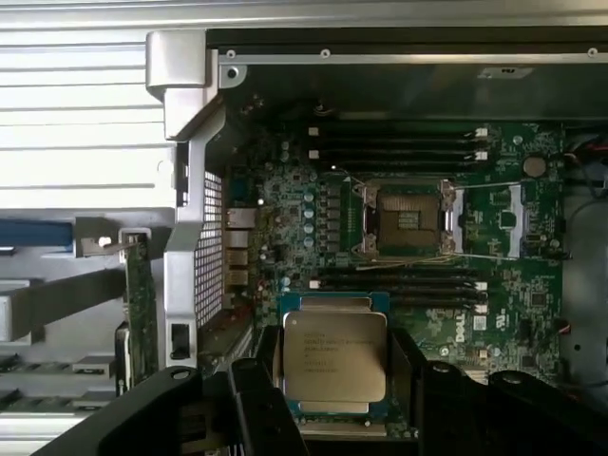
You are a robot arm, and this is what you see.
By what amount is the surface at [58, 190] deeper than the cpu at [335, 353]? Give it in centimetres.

Behind the cpu at [335, 353], at a greater camera distance, sits the surface at [58, 190], by 24.4 cm.

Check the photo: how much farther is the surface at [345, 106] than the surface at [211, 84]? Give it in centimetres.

Taking the surface at [211, 84] as the reference, the surface at [345, 106] is farther away by 11.4 cm.

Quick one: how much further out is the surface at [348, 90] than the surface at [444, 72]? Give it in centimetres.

The surface at [348, 90] sits deeper in the scene than the surface at [444, 72], by 4.5 cm.

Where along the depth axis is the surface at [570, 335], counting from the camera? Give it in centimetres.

Along the camera's viewing axis, the surface at [570, 335] is 34.4 cm out.

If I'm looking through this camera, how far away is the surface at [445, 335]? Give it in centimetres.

Relative to the camera, the surface at [445, 335] sits at a depth of 35.0 cm.

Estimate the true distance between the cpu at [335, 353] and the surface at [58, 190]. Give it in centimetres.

The vector from the cpu at [335, 353] to the surface at [58, 190] has a length of 36.8 cm.

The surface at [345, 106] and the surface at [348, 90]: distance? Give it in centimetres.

The surface at [345, 106] and the surface at [348, 90] sit about 5.7 cm from each other.

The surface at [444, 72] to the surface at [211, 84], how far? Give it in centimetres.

The surface at [444, 72] and the surface at [211, 84] sit about 13.2 cm from each other.

